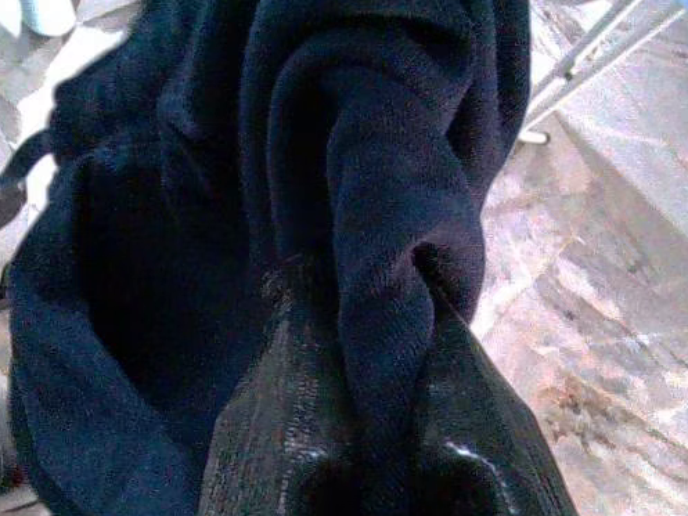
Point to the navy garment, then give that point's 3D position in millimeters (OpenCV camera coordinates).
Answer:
(218,204), at (-26, -11, 117)

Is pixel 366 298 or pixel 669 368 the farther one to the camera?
pixel 669 368

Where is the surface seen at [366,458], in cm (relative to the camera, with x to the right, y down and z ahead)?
(0.2, 2.2, 6.2)

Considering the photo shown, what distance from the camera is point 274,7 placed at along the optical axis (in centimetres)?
8.4

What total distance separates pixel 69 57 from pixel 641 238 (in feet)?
4.041

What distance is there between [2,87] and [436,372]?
1050 mm

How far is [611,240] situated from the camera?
4.180 ft

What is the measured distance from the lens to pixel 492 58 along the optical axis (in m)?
0.093

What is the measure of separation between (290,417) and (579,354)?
1180mm

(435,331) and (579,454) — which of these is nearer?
(435,331)

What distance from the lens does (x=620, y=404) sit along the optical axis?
1123mm

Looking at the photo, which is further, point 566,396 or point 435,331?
point 566,396

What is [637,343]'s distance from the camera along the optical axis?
1193 mm

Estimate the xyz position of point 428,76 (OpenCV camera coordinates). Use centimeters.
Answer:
(1.2, -2.6, 8.3)

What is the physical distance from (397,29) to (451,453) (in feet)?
0.190

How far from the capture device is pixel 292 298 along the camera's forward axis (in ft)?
0.244

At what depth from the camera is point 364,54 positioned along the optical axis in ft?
0.265

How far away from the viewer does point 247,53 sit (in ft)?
0.294
